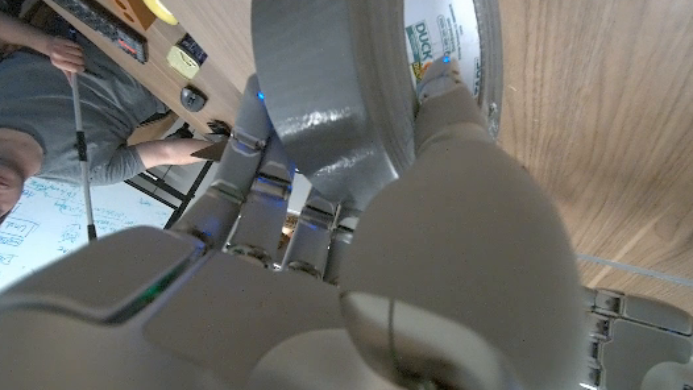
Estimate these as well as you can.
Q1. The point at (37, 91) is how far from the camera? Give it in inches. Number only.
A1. 39.7

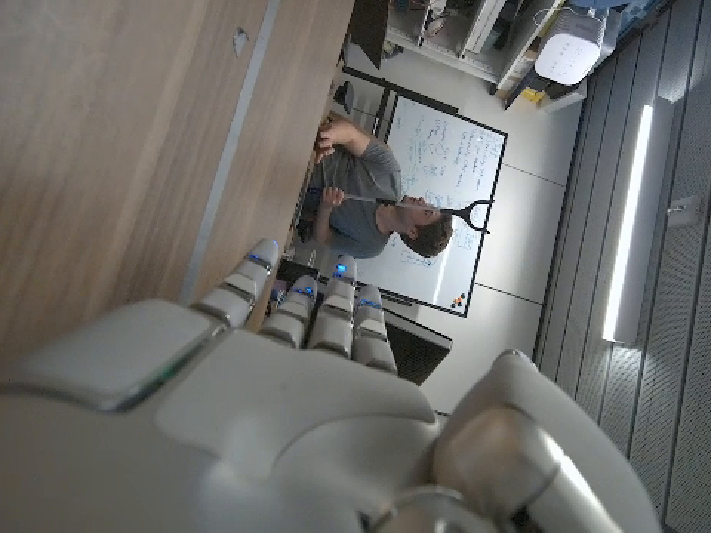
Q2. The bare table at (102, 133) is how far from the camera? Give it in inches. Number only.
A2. 6.1

